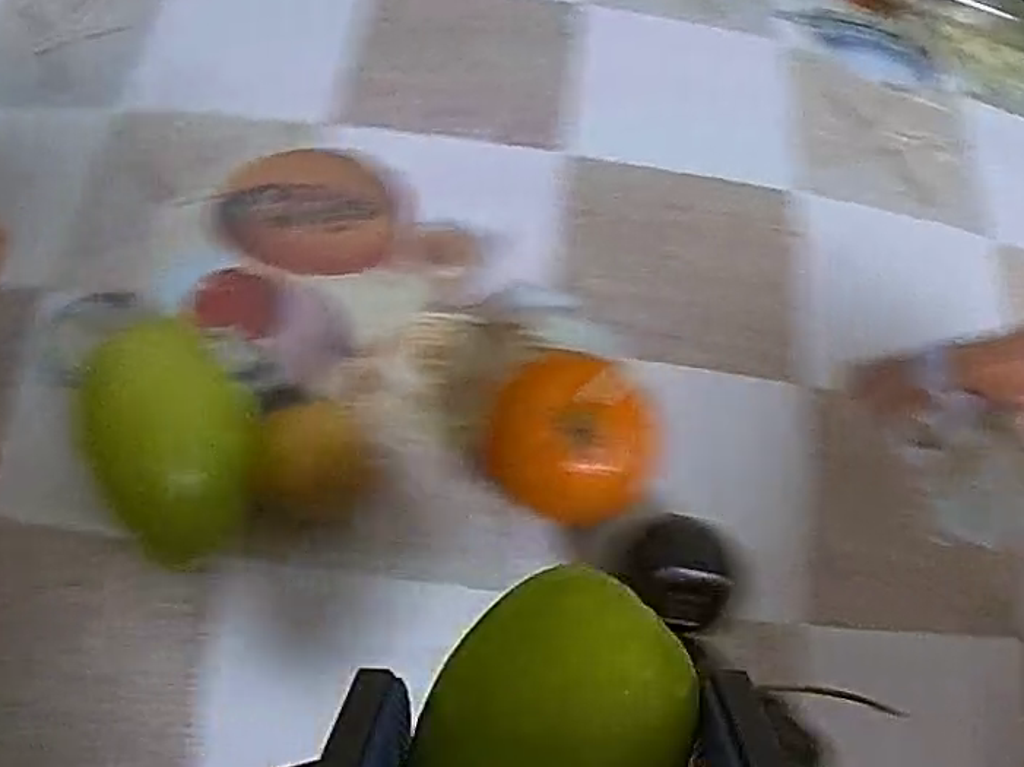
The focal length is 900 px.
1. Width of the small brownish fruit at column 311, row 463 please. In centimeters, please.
2.7 centimeters
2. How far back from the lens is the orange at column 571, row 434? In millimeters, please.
178 millimeters
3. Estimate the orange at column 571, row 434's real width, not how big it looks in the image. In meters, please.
0.037 meters
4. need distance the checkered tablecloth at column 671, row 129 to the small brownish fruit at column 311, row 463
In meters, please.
0.143 meters
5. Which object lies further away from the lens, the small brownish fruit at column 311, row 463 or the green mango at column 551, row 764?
The small brownish fruit
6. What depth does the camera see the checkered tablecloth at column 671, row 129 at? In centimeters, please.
24.5 centimeters
